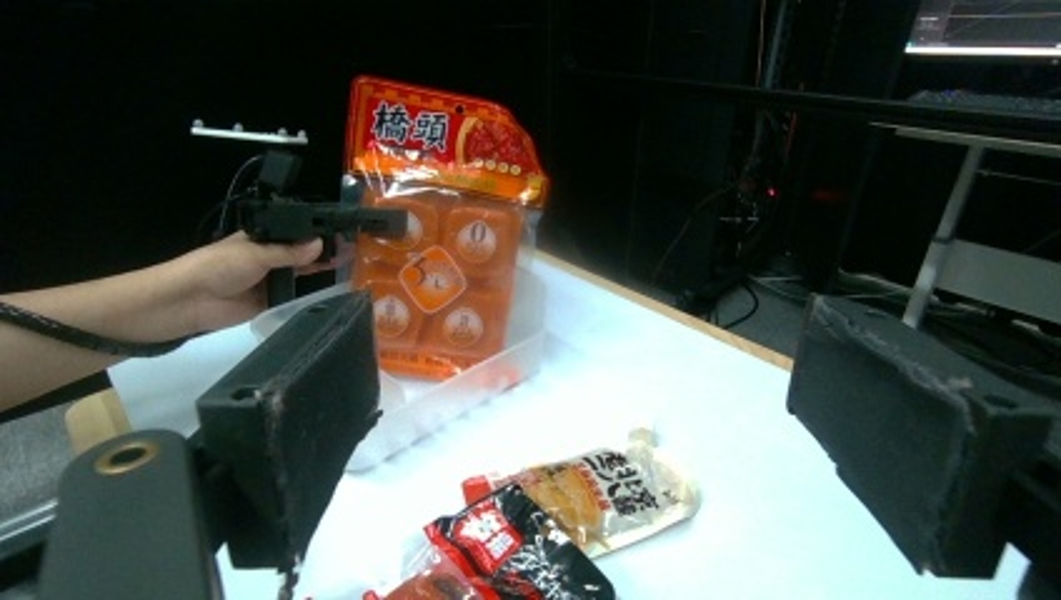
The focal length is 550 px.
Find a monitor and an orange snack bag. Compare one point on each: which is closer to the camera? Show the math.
Monitor: at (962, 28), depth ≈ 126.4 cm
Orange snack bag: at (439, 148), depth ≈ 49.8 cm
Compare the depths: 49.8 < 126.4
Closer to the camera: orange snack bag
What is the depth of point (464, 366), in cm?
51.7
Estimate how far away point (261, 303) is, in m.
0.470
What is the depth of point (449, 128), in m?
0.497
